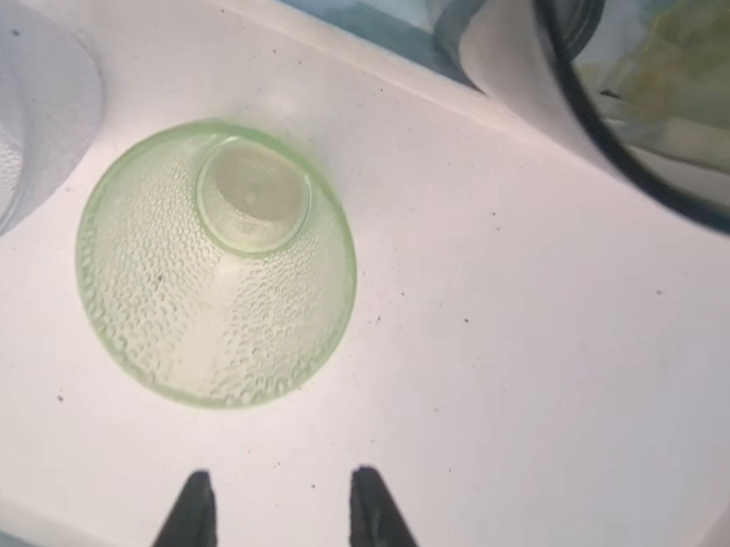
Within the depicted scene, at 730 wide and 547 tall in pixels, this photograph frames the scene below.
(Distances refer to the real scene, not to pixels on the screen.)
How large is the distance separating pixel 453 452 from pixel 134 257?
0.172 metres

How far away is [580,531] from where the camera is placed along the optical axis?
0.277 meters

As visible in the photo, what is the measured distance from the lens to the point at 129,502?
260mm

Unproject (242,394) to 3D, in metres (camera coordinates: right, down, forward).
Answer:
(-0.034, 0.030, 0.151)

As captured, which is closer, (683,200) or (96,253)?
(683,200)

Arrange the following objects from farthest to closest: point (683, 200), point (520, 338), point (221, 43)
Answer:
point (520, 338) → point (221, 43) → point (683, 200)

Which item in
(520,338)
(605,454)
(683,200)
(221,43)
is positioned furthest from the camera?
(605,454)

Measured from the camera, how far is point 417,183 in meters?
0.215

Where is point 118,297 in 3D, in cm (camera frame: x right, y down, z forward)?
(-6.5, 0.6, 13.8)

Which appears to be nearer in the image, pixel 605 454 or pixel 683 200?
pixel 683 200

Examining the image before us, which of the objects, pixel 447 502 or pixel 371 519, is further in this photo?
pixel 447 502

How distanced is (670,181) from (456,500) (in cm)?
21.5

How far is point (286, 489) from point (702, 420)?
0.175 meters

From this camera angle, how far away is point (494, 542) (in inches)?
10.89

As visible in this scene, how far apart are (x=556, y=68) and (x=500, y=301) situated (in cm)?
16.9

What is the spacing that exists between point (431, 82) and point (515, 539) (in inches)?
7.64

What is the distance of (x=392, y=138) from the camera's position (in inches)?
8.18

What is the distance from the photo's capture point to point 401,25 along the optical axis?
196 mm

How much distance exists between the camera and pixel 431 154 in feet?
0.693

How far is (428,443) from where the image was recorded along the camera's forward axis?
257 millimetres

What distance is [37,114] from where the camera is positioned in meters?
0.125

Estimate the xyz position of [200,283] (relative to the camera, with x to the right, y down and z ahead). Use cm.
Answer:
(-4.3, 0.2, 14.0)

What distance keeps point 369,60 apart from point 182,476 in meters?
0.191
